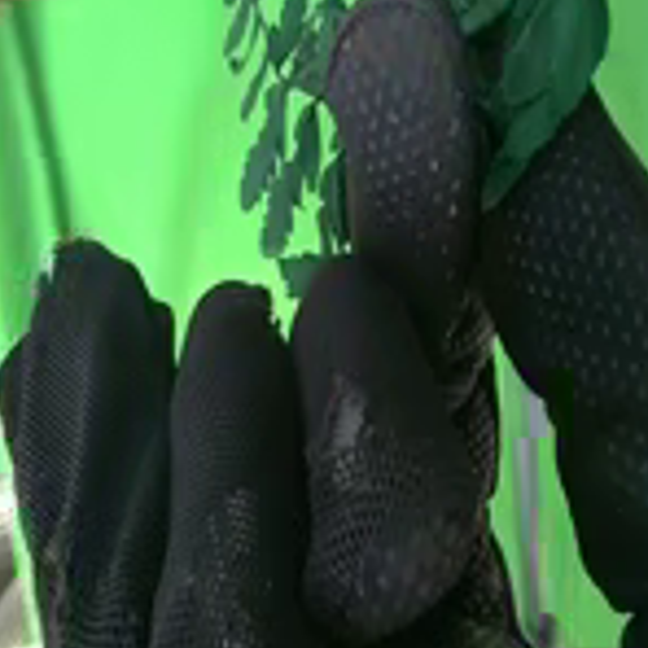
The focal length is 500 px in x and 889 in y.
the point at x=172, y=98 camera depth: 1.2 m
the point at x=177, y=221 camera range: 1.3 m
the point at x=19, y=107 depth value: 1.2 m
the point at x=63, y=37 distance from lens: 1.2 m
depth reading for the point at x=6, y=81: 1.2 m
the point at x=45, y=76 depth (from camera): 1.2 m
